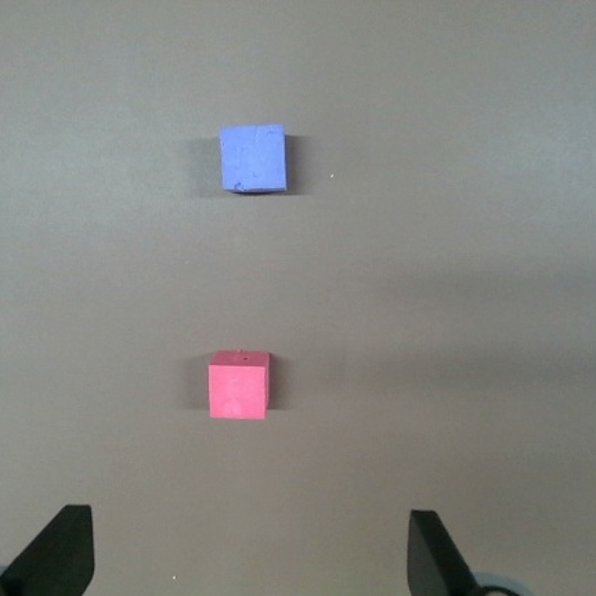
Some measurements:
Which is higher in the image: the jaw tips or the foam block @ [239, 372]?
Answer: the foam block @ [239, 372]
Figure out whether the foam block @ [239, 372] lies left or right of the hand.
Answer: left
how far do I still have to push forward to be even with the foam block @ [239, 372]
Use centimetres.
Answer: 40.0 cm
